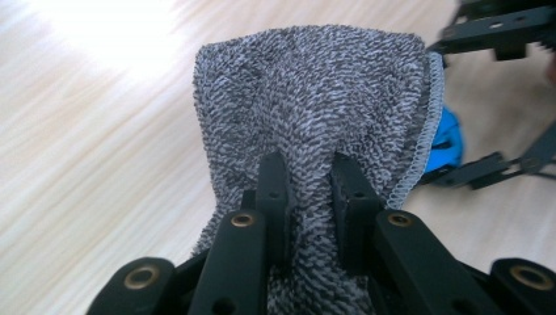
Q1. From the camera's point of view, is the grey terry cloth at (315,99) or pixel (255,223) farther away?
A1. The grey terry cloth at (315,99).

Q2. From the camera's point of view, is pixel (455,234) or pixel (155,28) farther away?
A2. Pixel (155,28).

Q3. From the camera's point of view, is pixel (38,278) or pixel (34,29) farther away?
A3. Pixel (34,29).

